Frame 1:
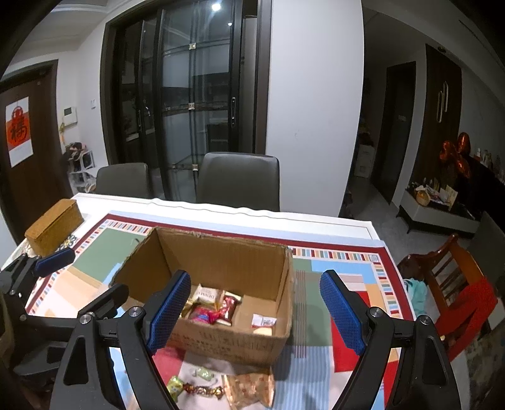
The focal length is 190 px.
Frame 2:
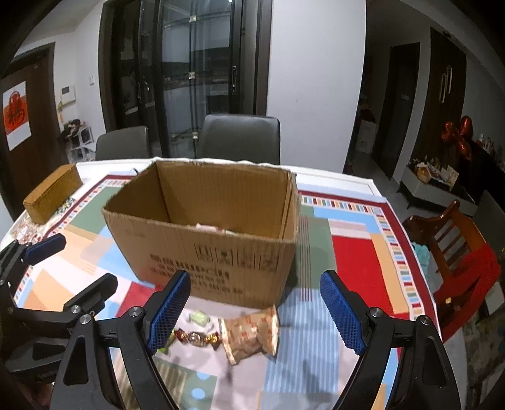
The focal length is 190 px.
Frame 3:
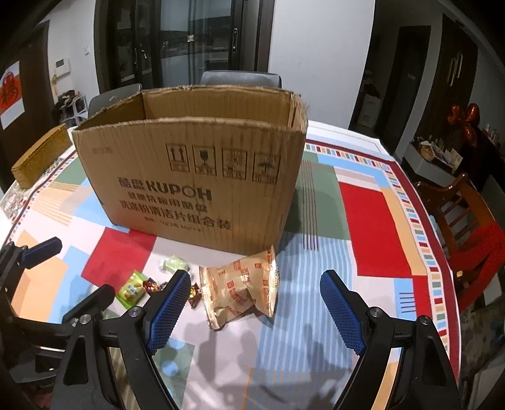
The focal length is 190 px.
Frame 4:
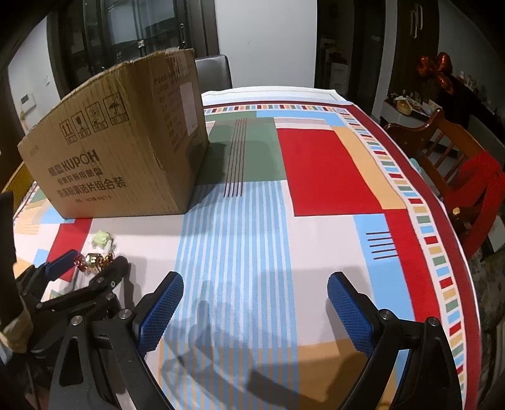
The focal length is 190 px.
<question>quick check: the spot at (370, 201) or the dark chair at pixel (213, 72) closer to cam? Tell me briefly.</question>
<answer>Looks like the spot at (370, 201).</answer>
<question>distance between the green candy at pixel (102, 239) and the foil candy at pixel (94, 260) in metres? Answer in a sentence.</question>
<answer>I get 0.031 meters.</answer>
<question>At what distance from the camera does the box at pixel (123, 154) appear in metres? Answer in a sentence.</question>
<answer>The box at pixel (123, 154) sits about 0.123 meters away.</answer>
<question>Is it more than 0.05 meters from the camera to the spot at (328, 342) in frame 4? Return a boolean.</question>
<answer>true</answer>
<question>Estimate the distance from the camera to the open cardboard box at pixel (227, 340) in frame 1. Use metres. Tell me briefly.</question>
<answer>Around 0.181 meters.</answer>
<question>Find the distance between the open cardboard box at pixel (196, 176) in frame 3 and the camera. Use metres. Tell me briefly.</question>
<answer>Looks like 0.140 meters.</answer>
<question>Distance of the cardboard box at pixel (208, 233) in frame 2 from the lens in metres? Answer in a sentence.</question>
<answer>I'd estimate 0.167 meters.</answer>
